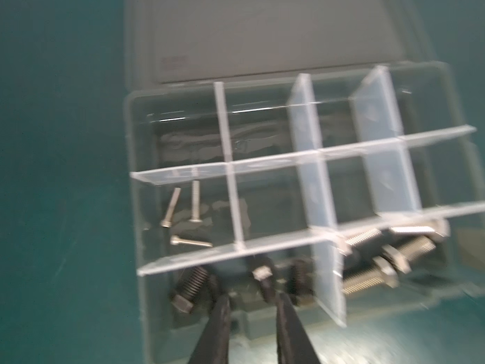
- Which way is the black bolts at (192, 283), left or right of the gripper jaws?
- Left
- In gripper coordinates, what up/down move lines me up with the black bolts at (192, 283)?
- Down: 7.8 centimetres
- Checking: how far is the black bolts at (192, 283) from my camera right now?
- 20.1 centimetres
